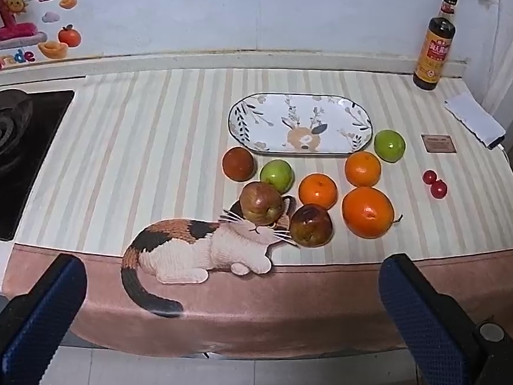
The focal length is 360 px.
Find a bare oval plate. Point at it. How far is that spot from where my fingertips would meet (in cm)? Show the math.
Where the fingertips would meet: pixel (229, 245), depth ≈ 13.1 cm
Bare oval plate: pixel (299, 124), depth ≈ 66.9 cm
Ahead = object depth - fingertip depth = 66.9 - 13.1 = 53.8 cm
Right of the fingertips ≈ 13.1 cm
Down from the fingertips ≈ -8.7 cm
Total distance = √(ahead² + right² + down²) = √(53.8² + 13.1² + (-8.7)²) = 56.1 cm
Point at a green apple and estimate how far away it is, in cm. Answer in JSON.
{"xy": [276, 176], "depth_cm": 55.4}
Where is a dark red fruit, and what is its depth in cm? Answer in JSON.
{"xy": [239, 164], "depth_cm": 57.9}
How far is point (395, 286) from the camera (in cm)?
9.8
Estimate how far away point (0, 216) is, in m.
0.558
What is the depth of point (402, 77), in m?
0.765
